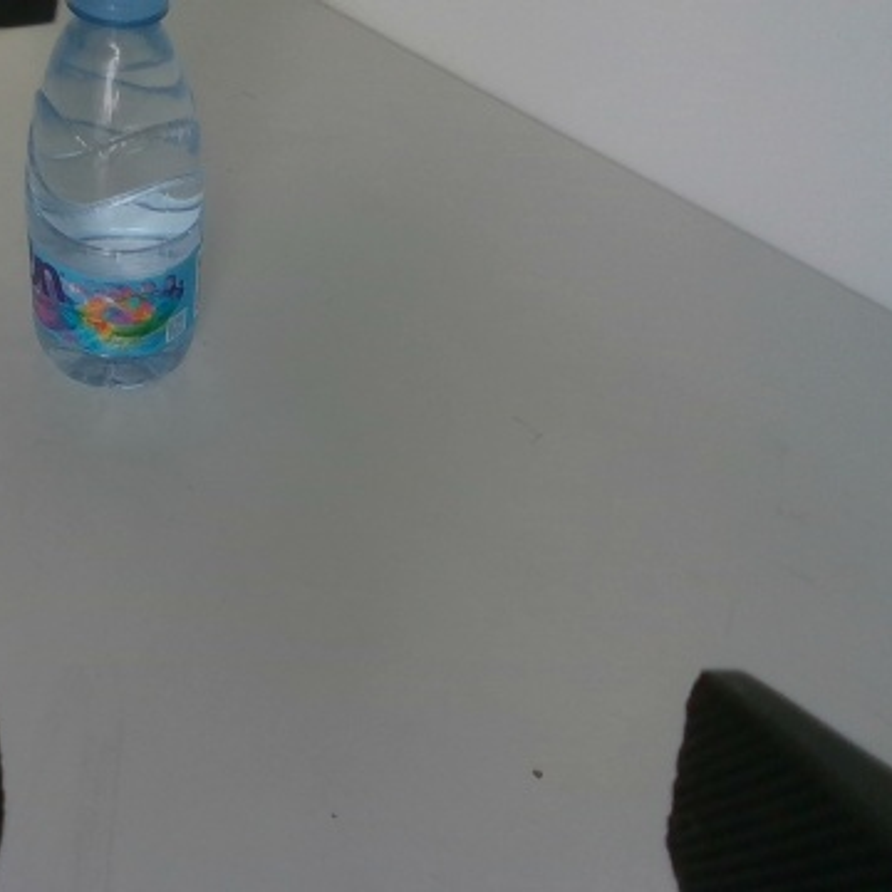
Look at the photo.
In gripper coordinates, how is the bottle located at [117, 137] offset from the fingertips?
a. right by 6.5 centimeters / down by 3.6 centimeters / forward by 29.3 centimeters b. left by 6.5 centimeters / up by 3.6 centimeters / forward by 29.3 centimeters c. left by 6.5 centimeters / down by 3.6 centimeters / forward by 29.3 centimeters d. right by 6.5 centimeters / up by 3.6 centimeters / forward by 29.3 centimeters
b.
